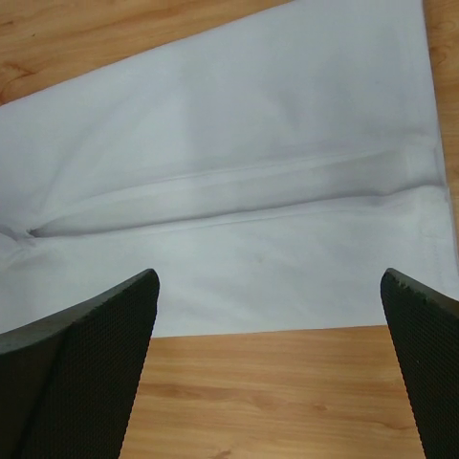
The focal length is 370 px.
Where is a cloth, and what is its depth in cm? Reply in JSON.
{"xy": [218, 152], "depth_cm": 28.6}
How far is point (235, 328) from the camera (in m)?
0.309
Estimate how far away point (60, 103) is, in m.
0.316
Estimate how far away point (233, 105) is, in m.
0.276
